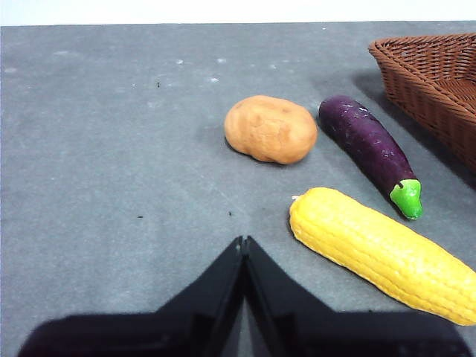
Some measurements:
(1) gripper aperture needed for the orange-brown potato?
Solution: 60 mm
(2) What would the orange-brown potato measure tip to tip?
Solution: 91 mm
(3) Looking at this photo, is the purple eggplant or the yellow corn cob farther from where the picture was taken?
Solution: the purple eggplant
